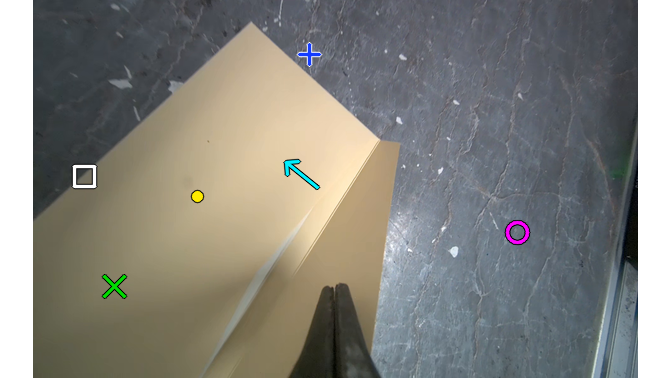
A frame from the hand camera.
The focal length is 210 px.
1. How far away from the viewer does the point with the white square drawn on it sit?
About 10.1 cm.
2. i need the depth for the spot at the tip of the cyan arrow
12.8 cm or so.
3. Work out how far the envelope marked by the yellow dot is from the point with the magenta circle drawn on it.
My estimate is 23.1 cm.
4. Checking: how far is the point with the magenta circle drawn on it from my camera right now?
It's about 17.1 cm away.
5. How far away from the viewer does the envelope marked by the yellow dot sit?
Maybe 11.3 cm.
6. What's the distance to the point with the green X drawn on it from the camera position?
Close to 9.8 cm.
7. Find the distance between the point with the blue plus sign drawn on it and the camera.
The camera is 14.5 cm from the point with the blue plus sign drawn on it.
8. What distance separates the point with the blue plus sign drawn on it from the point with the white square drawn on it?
I'd say 13.7 cm.
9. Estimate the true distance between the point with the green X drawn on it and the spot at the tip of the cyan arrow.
approx 9.7 cm
